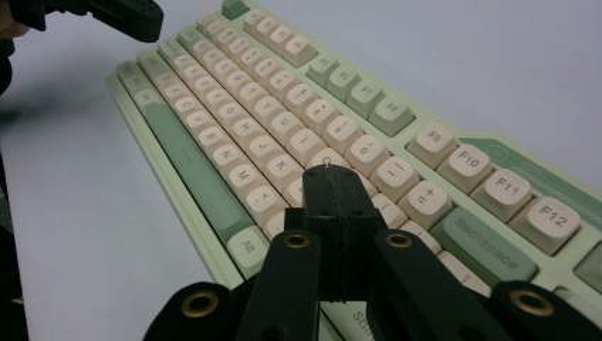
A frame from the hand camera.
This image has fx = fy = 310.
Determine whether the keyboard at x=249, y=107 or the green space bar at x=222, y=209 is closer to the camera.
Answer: Should be the green space bar.
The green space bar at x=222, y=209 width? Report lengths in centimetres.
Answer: Roughly 1.7 centimetres.
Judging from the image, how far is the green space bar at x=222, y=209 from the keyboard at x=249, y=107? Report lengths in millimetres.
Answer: Roughly 73 millimetres in a straight line.
